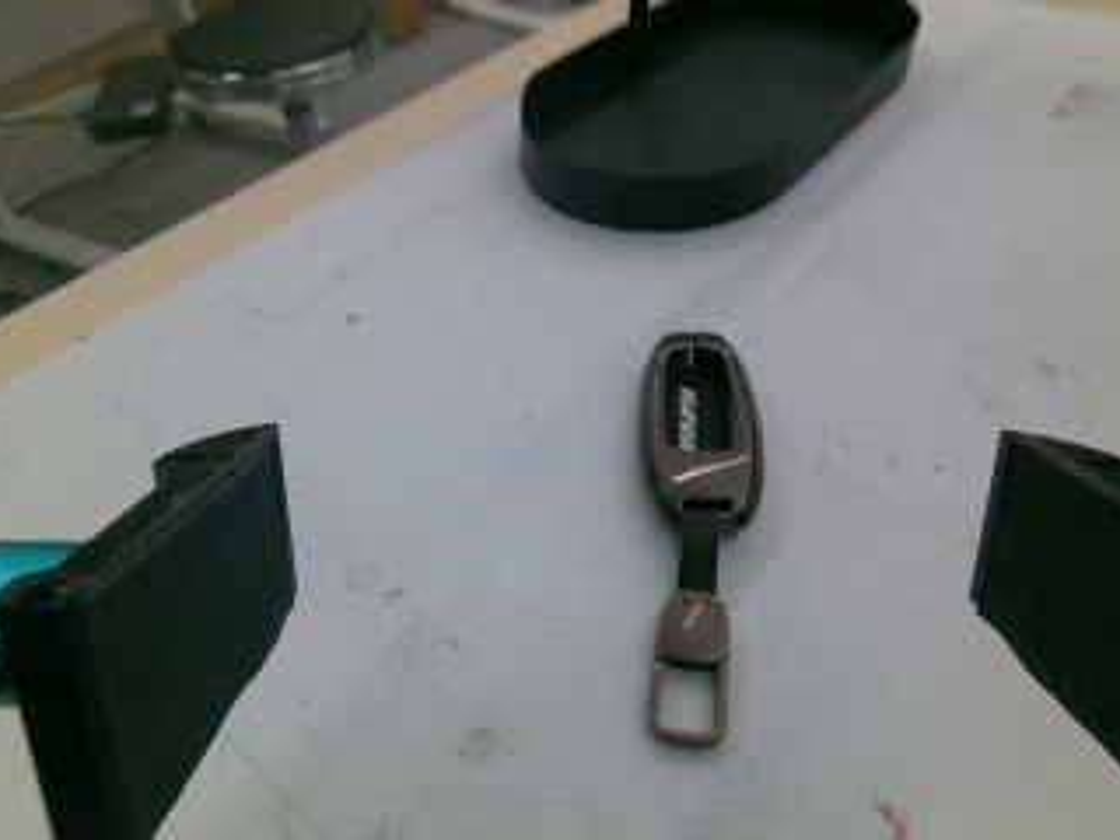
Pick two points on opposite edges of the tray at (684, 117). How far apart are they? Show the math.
Actual size: about 19.0 cm
Edges: (523, 115), (866, 115)
Apparent size = 866 - 523 = 343 px
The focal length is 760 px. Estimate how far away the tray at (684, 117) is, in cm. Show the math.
Depth = focal length * actual size / apparent size = 760 * 19.0 / 343 = 42.1 cm
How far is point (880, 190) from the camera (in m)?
0.386
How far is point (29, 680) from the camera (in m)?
0.056
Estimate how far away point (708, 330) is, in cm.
32.0
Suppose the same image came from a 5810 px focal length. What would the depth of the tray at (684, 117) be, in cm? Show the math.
Depth = focal length * actual size / apparent size = 5810 * 19.0 / 343 = 321.8 cm
